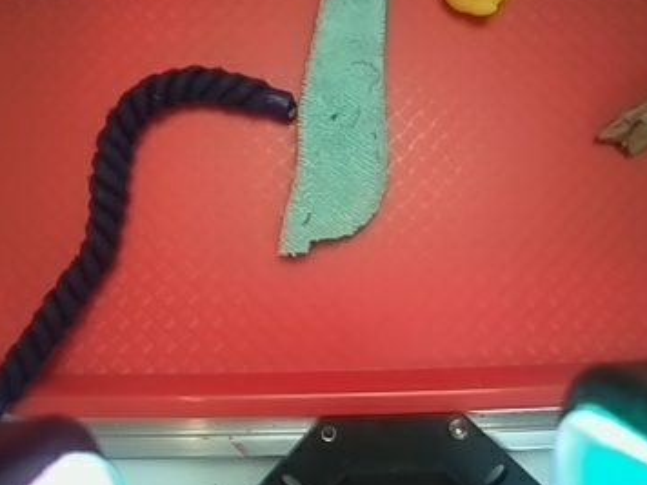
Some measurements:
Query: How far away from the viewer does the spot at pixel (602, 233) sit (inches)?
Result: 11.9in
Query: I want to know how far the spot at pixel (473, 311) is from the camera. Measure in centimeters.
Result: 29.9cm
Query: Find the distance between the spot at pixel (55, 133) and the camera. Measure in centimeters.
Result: 31.0cm
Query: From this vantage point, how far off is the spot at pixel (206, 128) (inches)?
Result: 12.2in
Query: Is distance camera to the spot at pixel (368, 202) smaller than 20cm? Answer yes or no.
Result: no
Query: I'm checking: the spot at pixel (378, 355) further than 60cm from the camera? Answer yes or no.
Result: no
